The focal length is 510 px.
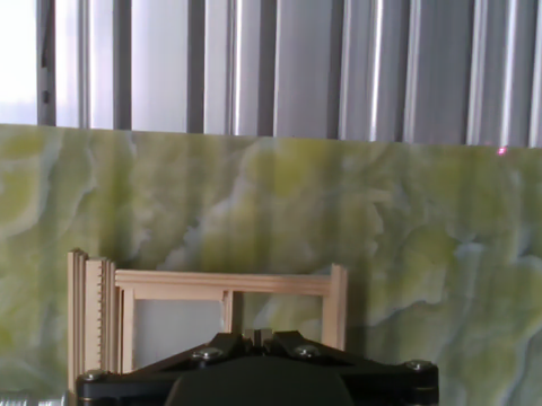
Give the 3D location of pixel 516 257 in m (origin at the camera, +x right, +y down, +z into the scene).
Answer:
(0.148, 0.033, 0.309)

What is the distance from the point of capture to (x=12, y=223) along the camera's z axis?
0.278 m

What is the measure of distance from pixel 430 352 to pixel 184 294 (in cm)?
15.2

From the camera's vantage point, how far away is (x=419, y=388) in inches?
4.76

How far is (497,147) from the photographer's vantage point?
0.302 meters

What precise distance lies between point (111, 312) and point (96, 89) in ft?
0.397

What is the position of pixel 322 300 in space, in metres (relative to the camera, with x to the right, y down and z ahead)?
(0.030, 0.057, 0.298)

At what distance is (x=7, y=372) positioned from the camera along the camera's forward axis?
11.24 inches

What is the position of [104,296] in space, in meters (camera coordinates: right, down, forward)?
(-0.087, 0.049, 0.268)

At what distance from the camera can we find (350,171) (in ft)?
0.966

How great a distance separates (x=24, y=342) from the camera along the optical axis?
28.5 cm

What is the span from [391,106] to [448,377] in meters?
0.167

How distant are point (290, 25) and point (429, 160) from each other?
0.366ft

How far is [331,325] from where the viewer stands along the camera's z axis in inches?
11.03

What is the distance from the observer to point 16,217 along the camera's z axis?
278 mm

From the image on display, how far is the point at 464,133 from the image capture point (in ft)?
0.987

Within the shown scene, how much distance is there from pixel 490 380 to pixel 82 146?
0.909 ft

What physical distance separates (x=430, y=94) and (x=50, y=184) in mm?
220

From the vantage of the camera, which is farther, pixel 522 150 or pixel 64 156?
pixel 522 150

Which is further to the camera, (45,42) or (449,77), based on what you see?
(449,77)
